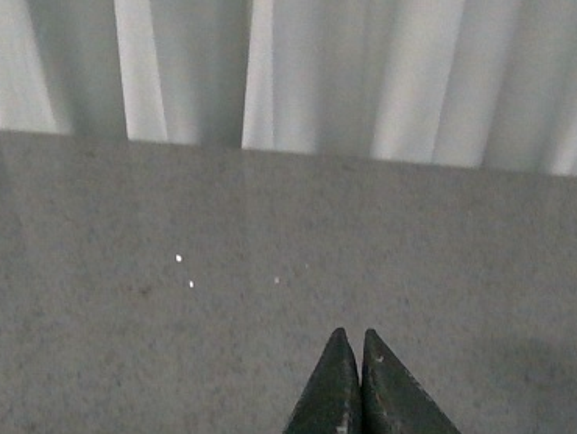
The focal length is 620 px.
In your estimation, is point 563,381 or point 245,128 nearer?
point 563,381

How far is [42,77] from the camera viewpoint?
0.663 m

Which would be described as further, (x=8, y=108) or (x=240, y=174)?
(x=8, y=108)

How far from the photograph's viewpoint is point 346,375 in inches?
3.38

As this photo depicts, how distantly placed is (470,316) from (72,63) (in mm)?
495

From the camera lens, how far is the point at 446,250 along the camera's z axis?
1.776ft

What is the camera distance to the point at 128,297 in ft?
1.577

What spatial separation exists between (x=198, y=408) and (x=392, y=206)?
29.1 centimetres

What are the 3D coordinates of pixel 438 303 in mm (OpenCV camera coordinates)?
(117, 67, 483)

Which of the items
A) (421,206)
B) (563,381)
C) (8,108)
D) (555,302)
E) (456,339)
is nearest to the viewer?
(563,381)

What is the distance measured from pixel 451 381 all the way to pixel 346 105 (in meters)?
0.349

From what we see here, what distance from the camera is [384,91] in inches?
25.45

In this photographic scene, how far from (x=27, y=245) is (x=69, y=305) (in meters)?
0.097

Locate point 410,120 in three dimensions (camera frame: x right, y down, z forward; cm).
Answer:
(12.7, -9.9, 64.6)

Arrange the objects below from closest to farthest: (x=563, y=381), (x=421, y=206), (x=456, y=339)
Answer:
(x=563, y=381) → (x=456, y=339) → (x=421, y=206)

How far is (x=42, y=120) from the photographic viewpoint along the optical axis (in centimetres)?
70.3

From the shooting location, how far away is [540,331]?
0.458 metres

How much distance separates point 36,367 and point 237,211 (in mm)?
235

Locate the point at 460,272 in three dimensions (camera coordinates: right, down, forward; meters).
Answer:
(0.143, 0.046, 0.516)

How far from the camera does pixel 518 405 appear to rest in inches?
15.78

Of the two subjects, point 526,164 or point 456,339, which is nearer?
point 456,339

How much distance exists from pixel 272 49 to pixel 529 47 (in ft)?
0.825

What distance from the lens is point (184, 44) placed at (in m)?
0.636
